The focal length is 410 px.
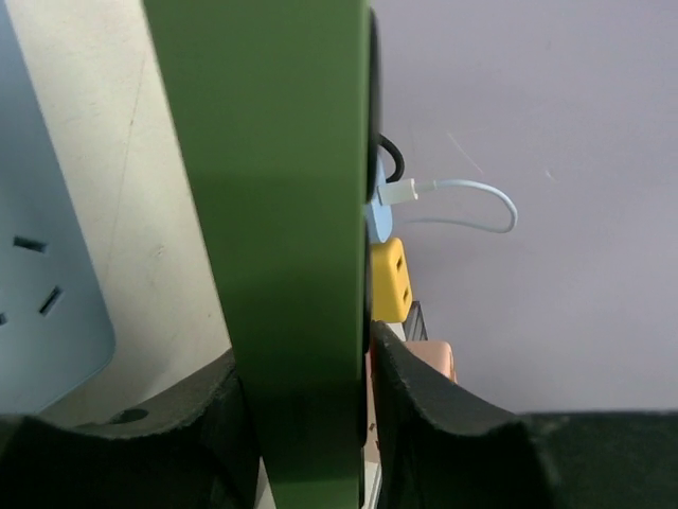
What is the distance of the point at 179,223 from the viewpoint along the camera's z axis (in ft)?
0.571

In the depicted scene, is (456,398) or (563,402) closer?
(456,398)

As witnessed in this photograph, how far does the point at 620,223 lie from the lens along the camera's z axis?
420 mm

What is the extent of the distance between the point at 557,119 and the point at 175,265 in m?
0.366

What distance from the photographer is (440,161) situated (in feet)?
1.427

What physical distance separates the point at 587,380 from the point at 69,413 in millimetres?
607

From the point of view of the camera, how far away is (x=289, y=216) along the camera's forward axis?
0.069 metres

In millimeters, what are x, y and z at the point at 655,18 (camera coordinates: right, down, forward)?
(242, -187, 321)

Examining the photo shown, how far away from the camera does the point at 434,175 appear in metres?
0.445

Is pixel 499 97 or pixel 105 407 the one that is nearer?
pixel 105 407

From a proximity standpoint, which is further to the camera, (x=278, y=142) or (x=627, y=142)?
(x=627, y=142)

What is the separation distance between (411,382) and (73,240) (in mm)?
90

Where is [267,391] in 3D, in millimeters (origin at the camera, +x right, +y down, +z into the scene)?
(-18, 31, 95)

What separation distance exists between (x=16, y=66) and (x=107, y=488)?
0.322ft

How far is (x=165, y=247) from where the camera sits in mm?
166

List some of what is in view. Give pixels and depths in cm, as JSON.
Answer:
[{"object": "strip", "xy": [285, 212], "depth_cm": 6.8}]

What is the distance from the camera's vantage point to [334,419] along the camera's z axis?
104 millimetres

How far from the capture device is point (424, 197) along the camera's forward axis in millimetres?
463
